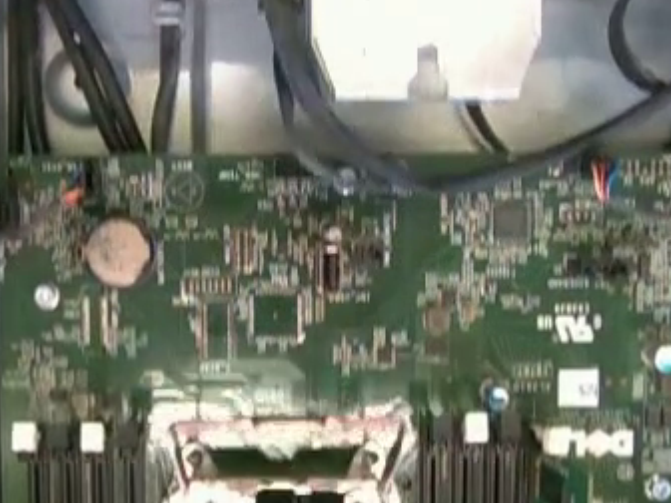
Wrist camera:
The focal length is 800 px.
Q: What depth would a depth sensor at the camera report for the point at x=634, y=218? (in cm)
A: 25.9 centimetres
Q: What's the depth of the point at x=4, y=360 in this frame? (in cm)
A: 24.4 centimetres
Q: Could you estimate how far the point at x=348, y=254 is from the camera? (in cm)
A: 25.0 centimetres
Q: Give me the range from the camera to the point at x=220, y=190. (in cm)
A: 24.5 centimetres
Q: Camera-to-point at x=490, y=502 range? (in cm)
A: 26.0 centimetres
